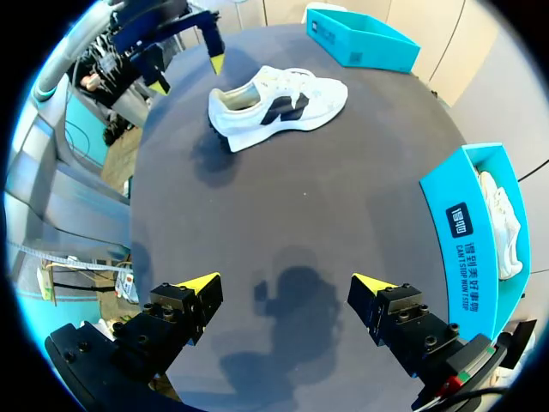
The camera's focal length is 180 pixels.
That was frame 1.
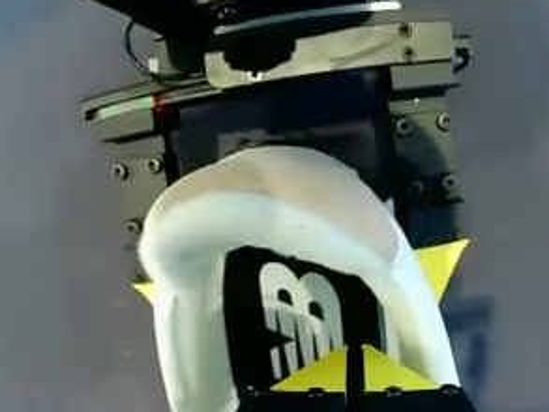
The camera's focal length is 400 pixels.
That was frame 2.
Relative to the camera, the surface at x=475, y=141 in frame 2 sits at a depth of 0.173 m.
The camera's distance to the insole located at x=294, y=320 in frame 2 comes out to 0.143 m.
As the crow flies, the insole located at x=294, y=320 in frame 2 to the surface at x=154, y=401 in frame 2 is 0.108 m.
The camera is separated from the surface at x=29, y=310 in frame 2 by 0.210 m.
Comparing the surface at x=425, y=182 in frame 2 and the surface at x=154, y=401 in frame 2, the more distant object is the surface at x=154, y=401 in frame 2.
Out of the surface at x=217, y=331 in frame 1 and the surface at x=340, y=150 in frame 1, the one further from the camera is the surface at x=340, y=150 in frame 1.
